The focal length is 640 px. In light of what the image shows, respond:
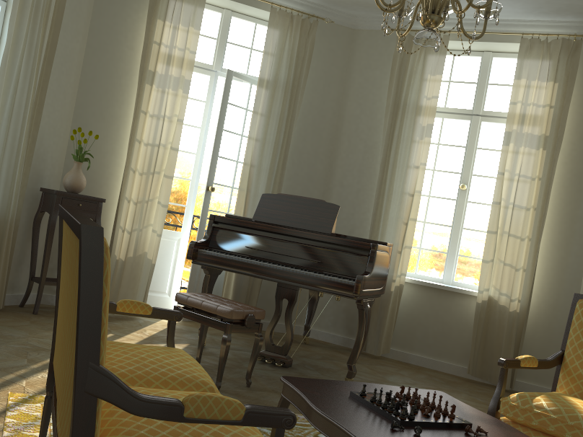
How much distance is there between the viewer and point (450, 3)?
3.27 m

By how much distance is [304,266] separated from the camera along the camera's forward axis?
201 inches

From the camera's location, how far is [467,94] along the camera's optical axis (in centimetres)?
701

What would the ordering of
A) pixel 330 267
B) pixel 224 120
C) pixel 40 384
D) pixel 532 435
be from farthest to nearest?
1. pixel 224 120
2. pixel 330 267
3. pixel 40 384
4. pixel 532 435

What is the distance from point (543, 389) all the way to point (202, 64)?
187 inches

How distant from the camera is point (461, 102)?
7028 millimetres

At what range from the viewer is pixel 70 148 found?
6.16 m

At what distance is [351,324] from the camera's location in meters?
6.97

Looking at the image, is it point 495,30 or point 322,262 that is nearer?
point 322,262

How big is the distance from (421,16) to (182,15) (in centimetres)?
404

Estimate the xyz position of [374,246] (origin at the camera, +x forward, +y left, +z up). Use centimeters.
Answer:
(492, -63, -21)

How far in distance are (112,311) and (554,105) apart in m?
4.97

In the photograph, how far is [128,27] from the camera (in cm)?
631

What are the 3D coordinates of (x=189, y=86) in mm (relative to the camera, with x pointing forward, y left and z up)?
(6387, 1027, 1332)

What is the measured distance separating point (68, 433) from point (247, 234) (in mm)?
3748

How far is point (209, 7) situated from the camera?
690cm

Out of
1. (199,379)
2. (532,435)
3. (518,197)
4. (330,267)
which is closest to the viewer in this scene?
(199,379)

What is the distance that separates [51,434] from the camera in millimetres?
2969

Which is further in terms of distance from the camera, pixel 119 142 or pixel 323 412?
pixel 119 142

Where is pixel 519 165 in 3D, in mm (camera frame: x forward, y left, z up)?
(6297, -2202, 514)

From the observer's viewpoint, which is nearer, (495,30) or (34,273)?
(34,273)

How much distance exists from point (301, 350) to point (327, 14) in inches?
143

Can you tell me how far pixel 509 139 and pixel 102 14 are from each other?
4.18 meters
